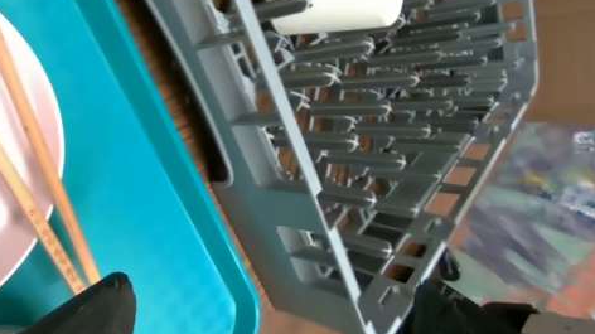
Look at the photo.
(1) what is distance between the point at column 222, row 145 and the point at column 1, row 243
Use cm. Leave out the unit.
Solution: 13.9
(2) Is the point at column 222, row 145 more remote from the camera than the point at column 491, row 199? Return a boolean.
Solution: False
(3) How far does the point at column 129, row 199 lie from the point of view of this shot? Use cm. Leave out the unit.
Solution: 27.0
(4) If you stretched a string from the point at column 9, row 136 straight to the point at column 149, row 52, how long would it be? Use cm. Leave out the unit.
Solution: 10.6
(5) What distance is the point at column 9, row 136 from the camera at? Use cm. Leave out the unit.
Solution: 20.2
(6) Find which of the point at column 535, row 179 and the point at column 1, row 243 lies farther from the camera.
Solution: point at column 535, row 179
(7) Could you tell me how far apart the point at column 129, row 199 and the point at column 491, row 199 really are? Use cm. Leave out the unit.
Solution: 96.6
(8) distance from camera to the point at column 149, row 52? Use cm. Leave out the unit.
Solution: 27.3
